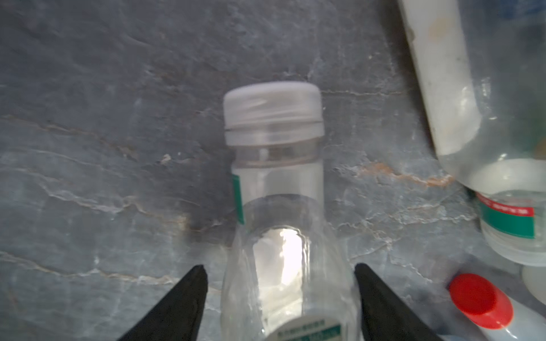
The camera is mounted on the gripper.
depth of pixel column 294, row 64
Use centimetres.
About 11 centimetres from the camera.

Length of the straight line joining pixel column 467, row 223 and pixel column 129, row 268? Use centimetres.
Somewhere around 24 centimetres.

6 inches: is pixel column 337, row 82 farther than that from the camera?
no

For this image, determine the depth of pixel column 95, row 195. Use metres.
Roughly 0.10 metres from the viewpoint.

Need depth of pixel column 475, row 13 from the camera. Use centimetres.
Around 12 centimetres.

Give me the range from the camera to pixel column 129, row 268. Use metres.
Looks like 0.11 metres.

